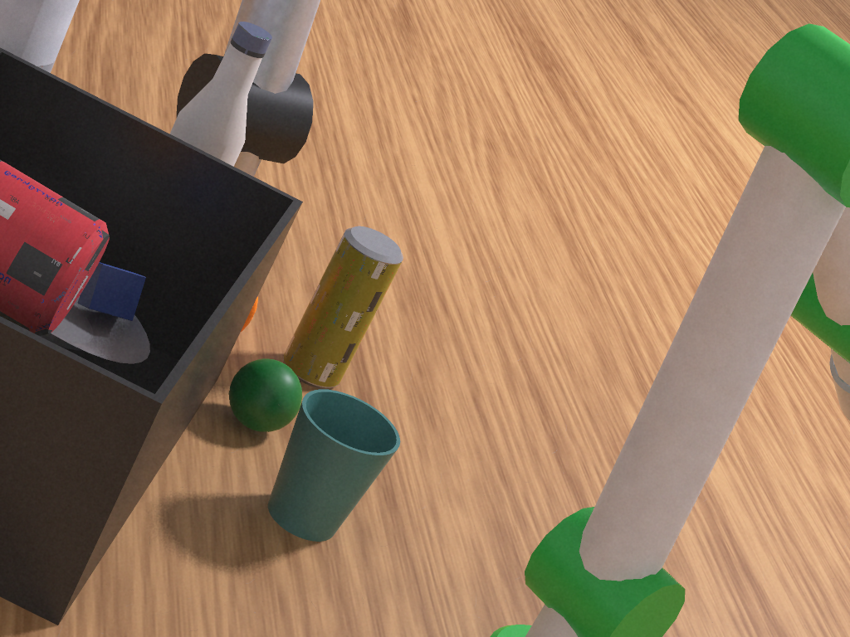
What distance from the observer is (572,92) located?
2662mm

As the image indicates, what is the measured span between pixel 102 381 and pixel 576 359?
849 millimetres

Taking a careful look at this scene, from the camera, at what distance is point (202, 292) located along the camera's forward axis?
1.420 meters

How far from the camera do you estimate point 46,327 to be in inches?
44.58

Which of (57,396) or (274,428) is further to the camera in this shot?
(274,428)

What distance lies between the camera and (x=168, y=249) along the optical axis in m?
1.411

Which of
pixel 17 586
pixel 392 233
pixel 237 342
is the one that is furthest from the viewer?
pixel 392 233

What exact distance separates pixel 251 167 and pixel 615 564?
0.602 m

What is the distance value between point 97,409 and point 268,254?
0.282 meters

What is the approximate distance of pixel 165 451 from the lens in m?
1.273

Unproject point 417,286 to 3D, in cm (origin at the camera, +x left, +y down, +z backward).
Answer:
(0.8, -3.2, -179.4)

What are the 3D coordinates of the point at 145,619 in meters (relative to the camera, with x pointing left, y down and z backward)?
(0.177, 0.191, -1.147)

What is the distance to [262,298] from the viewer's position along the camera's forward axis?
1616 millimetres

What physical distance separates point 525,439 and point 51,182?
1.576ft

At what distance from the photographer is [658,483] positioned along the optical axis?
3.721 ft

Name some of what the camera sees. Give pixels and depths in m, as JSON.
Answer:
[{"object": "cup", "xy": [329, 465], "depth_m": 1.273}, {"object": "cube", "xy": [113, 291], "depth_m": 1.281}]

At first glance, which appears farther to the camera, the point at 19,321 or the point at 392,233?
the point at 392,233

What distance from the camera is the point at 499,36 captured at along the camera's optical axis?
2.748 m
